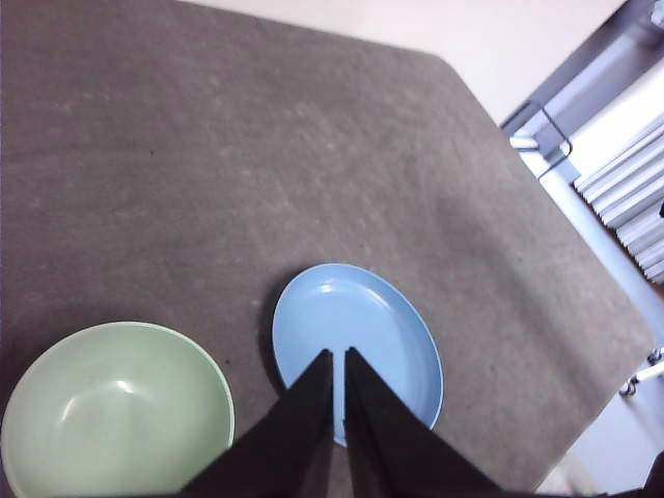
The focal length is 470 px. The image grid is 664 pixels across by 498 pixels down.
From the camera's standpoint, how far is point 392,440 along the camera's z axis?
0.258 feet

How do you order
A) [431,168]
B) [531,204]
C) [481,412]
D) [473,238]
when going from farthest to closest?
[531,204] > [431,168] > [473,238] > [481,412]

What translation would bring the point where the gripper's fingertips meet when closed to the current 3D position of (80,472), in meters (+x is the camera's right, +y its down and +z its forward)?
(-0.177, 0.122, 0.197)

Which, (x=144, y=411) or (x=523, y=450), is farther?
(x=523, y=450)

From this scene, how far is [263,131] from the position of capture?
0.630 meters

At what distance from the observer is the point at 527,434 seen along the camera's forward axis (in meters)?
0.569

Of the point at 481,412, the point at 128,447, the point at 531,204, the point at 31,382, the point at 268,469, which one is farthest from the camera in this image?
the point at 531,204

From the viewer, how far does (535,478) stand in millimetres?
535

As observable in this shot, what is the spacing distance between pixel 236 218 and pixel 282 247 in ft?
0.198

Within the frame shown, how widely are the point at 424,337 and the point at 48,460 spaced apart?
0.372 m

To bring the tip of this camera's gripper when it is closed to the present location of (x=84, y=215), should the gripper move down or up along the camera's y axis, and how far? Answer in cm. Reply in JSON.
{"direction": "up", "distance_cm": 6.0}

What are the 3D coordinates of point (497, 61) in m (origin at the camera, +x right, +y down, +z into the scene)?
(0.443, -0.528, 1.330)

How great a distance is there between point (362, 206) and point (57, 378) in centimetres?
42.6

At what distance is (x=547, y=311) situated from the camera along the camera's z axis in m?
0.752

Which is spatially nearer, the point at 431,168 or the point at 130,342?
the point at 130,342

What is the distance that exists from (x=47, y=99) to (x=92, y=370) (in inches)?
11.68

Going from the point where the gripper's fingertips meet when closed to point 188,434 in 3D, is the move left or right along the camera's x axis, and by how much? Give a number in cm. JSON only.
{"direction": "left", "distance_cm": 11.6}

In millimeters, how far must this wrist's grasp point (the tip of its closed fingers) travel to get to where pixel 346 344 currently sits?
376

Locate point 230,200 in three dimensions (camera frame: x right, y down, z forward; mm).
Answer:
(-122, -55, 528)

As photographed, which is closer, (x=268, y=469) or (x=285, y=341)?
(x=268, y=469)

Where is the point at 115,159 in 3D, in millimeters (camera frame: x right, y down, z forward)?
(-226, -91, 478)

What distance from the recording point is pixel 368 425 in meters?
0.084

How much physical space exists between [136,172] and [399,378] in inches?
13.71

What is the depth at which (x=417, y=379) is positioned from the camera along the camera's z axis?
51.1 cm

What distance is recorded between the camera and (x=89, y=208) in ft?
1.419

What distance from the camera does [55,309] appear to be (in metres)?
0.370

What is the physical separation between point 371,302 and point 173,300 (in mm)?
224
